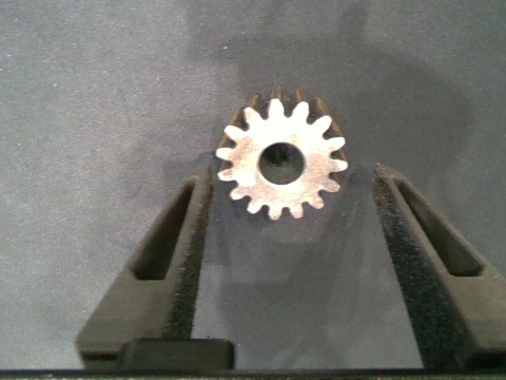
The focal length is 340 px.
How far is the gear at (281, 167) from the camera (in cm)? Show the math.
True size ~ 3.6 cm
Opposite edges: (278, 99), (284, 206)
Size in the image = sqrt((284 - 278)**2 + (206 - 99)**2) = 107 px
Distance from the camera = focal length * true size / size in the image = 340 * 3.6 / 107 = 11.4 cm
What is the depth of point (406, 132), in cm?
13.0
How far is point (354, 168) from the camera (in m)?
0.14
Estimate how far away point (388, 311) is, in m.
0.17
